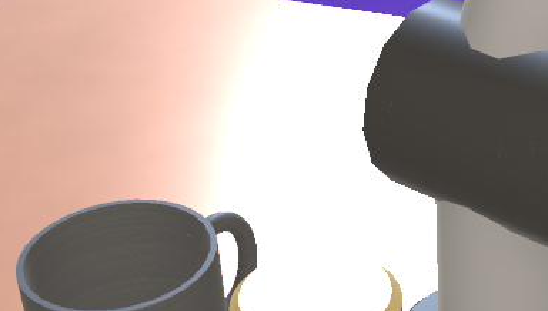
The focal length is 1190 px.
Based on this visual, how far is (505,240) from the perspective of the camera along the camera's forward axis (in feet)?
1.591

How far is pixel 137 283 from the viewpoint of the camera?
60.3 centimetres

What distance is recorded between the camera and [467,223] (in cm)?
49.0

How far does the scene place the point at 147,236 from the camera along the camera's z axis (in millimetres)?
588

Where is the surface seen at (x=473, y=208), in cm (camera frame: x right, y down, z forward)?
(8.1, 2.2, 48.1)

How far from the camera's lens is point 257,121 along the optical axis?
32.69 inches

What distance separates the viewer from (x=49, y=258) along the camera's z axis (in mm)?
570

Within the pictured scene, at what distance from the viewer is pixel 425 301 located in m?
0.582

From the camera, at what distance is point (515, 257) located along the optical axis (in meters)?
0.489

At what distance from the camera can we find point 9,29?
1006 mm
